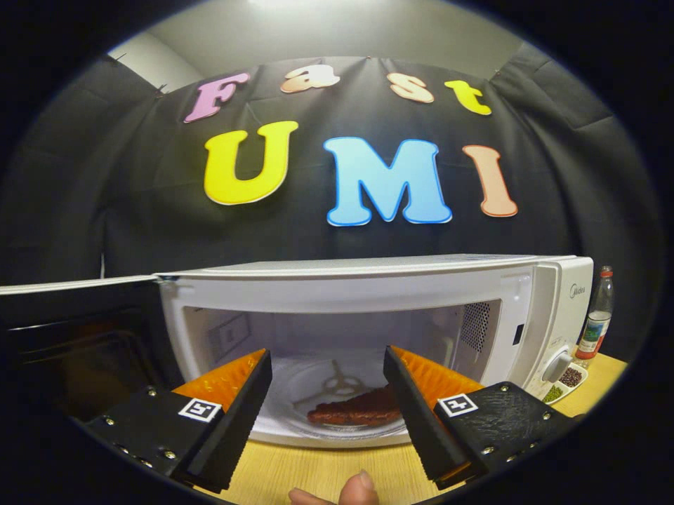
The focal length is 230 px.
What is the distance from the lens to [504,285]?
124 mm

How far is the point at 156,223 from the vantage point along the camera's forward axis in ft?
1.907

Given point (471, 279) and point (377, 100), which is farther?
point (377, 100)

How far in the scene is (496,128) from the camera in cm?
62.4

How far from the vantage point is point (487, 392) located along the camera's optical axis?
70mm

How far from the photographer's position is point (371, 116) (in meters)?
0.633

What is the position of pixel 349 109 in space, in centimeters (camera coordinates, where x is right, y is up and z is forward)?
(4.9, 56.1, 63.8)

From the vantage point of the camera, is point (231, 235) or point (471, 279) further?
point (231, 235)

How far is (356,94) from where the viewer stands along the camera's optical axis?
64.7cm

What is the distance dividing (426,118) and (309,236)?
62.9cm

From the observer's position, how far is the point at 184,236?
0.588 meters

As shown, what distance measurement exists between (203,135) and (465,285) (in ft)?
2.986

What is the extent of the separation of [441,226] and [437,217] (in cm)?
3.1

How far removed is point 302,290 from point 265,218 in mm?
520

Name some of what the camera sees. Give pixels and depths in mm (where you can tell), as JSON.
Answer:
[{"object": "small divided dish", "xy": [562, 386]}, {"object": "microwave", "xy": [364, 281], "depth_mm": 125}, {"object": "food", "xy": [356, 410]}, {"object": "pale ceiling", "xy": [328, 31]}, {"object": "black cloth wall", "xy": [117, 210]}, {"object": "pale wood-grain worktop", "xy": [321, 470]}]

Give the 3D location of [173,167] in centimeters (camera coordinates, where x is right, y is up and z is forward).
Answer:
(-57.0, 35.4, 60.5)

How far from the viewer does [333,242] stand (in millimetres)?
592
